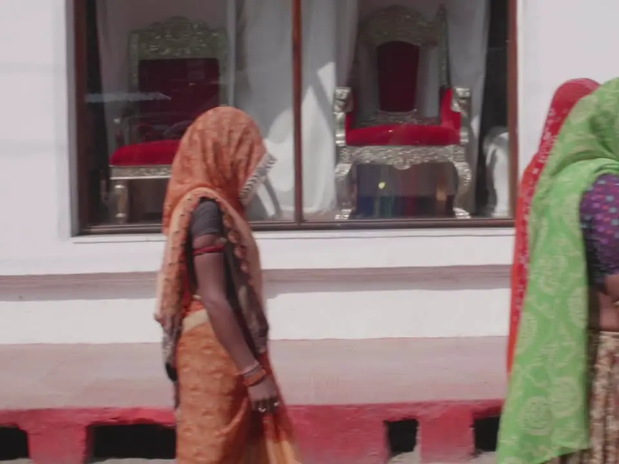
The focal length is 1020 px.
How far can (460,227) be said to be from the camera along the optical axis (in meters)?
6.29

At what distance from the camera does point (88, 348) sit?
6.07 meters

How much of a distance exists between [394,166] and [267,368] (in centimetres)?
354

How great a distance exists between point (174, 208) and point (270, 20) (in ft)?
12.1

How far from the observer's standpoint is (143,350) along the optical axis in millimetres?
5974

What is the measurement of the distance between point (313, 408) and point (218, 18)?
3.09 metres

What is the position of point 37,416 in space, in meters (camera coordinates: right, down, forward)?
(-1.22, 0.83, 4.62)

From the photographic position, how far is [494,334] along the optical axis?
20.2ft

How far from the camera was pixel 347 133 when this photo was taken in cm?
659

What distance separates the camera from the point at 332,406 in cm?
451

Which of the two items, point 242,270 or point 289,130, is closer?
point 242,270

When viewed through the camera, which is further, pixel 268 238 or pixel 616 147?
pixel 268 238

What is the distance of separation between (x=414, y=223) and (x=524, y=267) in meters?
3.17

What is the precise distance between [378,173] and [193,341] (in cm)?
365

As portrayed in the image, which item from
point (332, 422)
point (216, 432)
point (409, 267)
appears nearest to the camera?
point (216, 432)

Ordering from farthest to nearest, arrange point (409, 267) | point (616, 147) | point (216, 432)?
point (409, 267) > point (216, 432) > point (616, 147)

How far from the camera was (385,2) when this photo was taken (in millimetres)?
6601

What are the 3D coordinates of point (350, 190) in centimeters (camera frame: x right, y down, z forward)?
(26, -27, 657)

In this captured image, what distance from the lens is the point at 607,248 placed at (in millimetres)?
2278

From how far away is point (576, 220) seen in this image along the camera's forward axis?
230 cm

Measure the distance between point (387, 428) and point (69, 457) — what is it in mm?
1443

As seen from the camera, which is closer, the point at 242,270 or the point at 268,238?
the point at 242,270

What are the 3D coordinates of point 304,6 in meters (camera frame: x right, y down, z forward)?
(-0.03, -1.44, 6.50)
